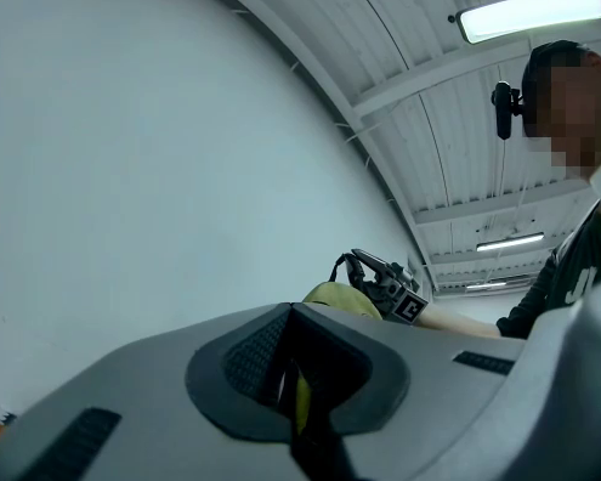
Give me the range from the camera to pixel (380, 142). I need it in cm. 154.9 centimeters
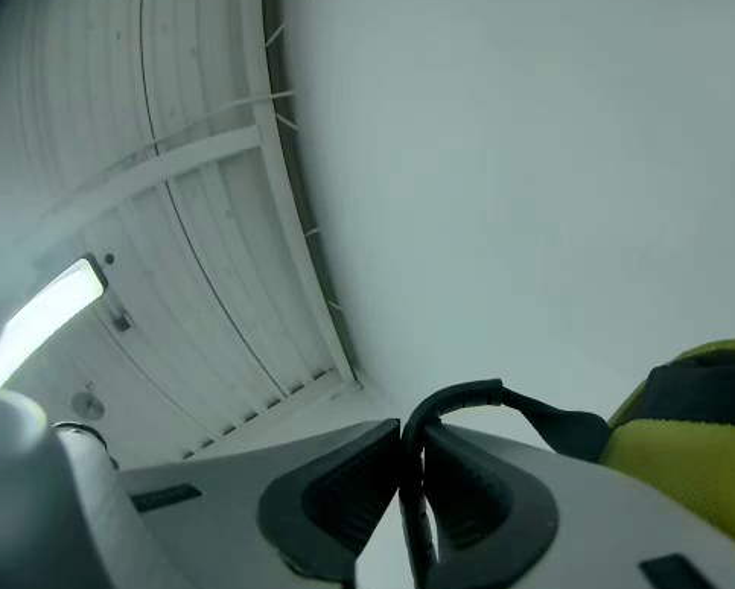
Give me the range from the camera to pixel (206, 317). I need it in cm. 129.2 centimeters
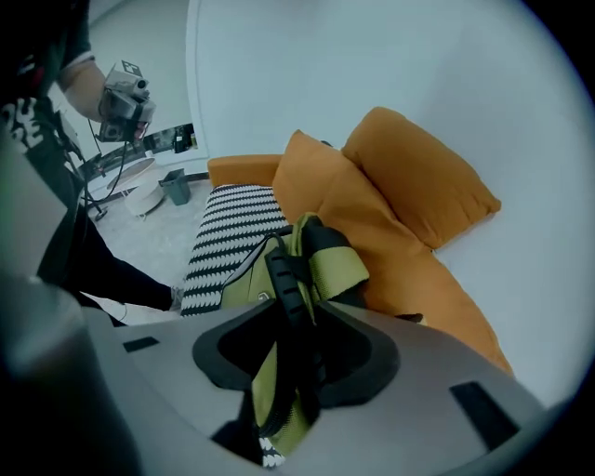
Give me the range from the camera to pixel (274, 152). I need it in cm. 131.9 centimeters
